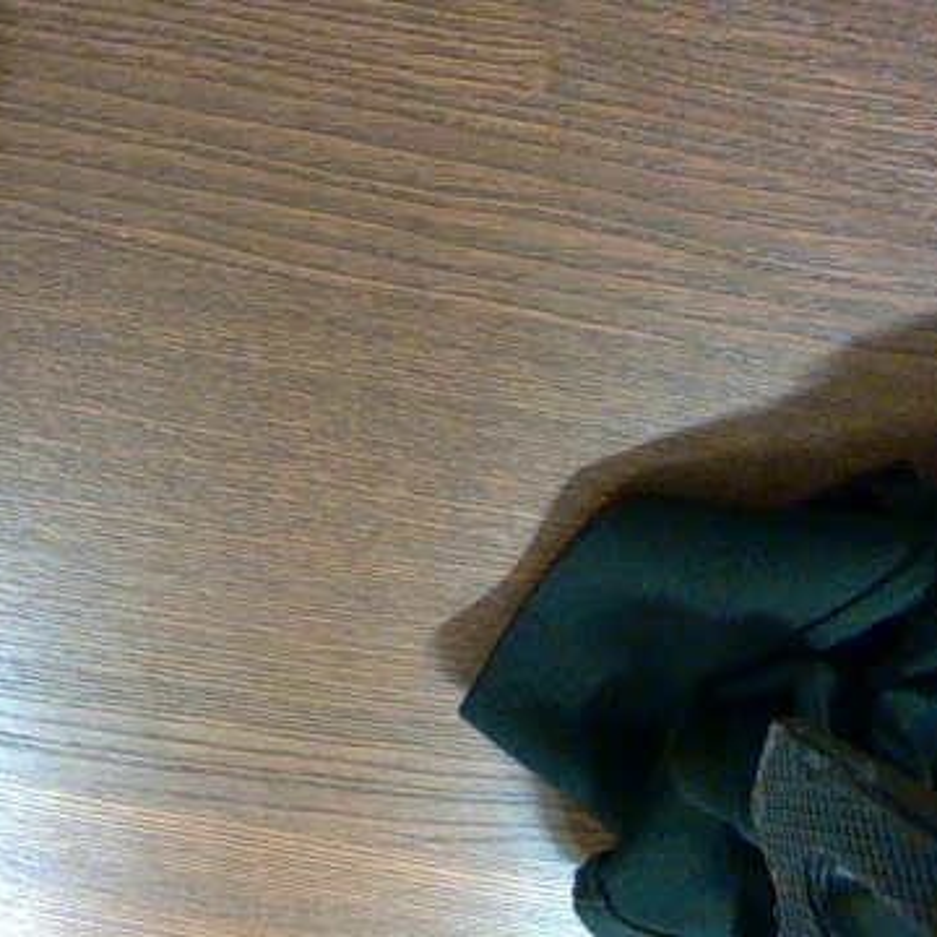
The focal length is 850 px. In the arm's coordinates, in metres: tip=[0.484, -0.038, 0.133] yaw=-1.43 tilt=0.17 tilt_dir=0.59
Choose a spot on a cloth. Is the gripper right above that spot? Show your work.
Cloth: pixel (914, 615)
Going straight down, the gripper lands at: (388, 439)
Offset right in the image ≈ 0.122 m
Offset up in the image ≈ -0.027 m
Image right, in the arm's axes = (cos(yaw), sin(yaw)) = (cos(-1.43), sin(-1.43)) = (0.140, -0.990)
Image up, in the arm's axes = (-sin(yaw), cos(yaw)) = (0.990, 0.140)
Move = offset right × image right + offset up × image up = 0.122 × (0.140, -0.990) + (-0.027) × (0.990, 0.140) = (-0.010, -0.125) m
Target = tip + move = (0.484, -0.038) + (-0.010, -0.125) = (0.474, -0.163) m
Length of the move = √((-0.010)² + (-0.125)²) = 0.125 m
Lined up (within 0.02 m)? 0.125 ≥ 0.02, so no
